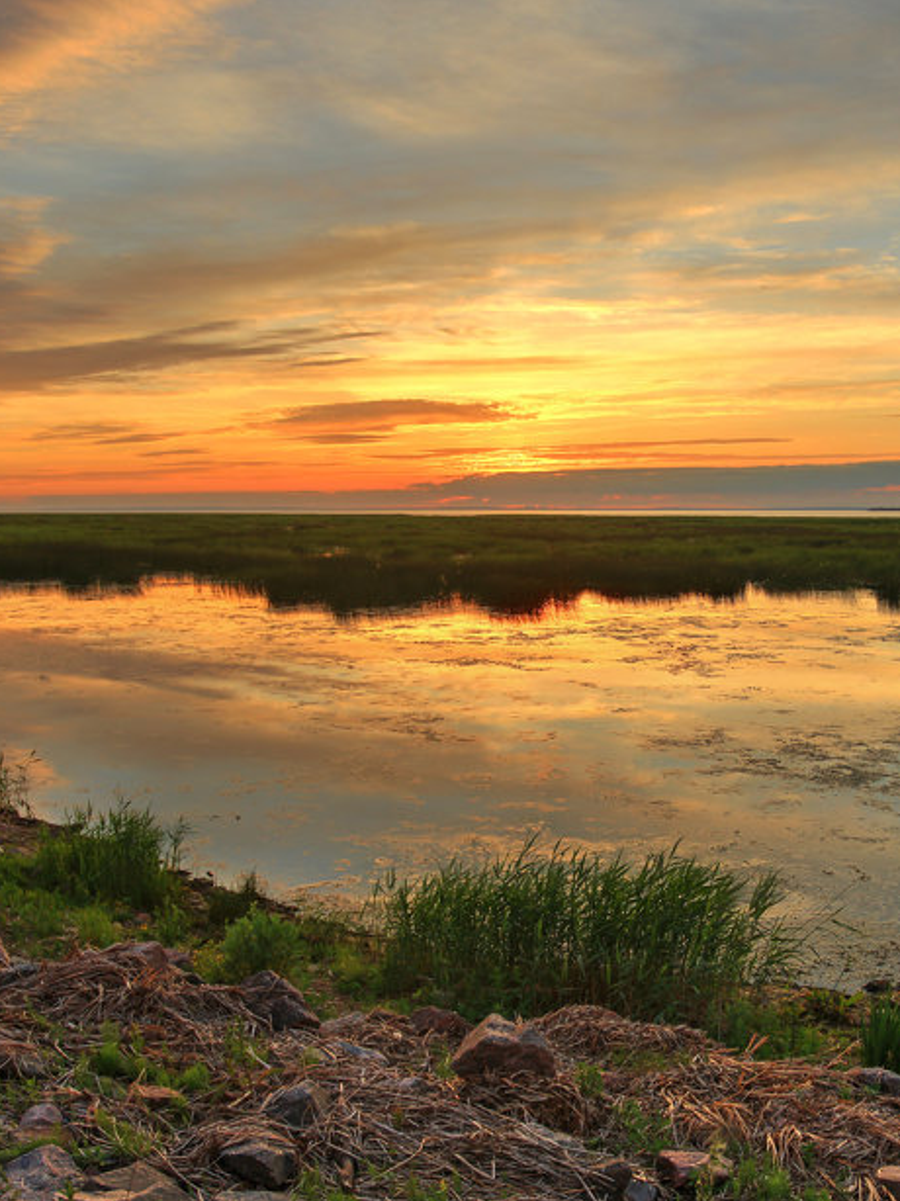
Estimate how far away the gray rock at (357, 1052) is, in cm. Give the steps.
Edge pixels: (332, 1043), (388, 1062)
Physical size ≈ 34.6 cm
Size in the image = √((388 − 332)² + (1062 − 1043)²) = 59 px
Focal length ≈ 1040 px
Depth = focal length × physical size / size in the image = 1040 × 34.6 / 59 = 609.9 cm
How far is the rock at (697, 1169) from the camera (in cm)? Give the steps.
Edge pixels: (655, 1168), (730, 1168)
Physical size ≈ 36.3 cm
Size in the image = 730 − 655 = 75 px
Depth = focal length × physical size / size in the image = 1040 × 36.3 / 75 = 503.4 cm
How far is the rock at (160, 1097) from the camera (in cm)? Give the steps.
Edge pixels: (128, 1093), (185, 1100)
Physical size ≈ 29.5 cm
Size in the image = √((185 − 128)² + (1100 − 1093)²) = 57 px
Depth = focal length × physical size / size in the image = 1040 × 29.5 / 57 = 538.2 cm
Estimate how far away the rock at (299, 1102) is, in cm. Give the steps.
Edge pixels: (262, 1105), (329, 1104)
Physical size ≈ 33.5 cm
Size in the image = √((329 − 262)² + (1105 − 1104)²) = 67 px
Depth = focal length × physical size / size in the image = 1040 × 33.5 / 67 = 520.0 cm
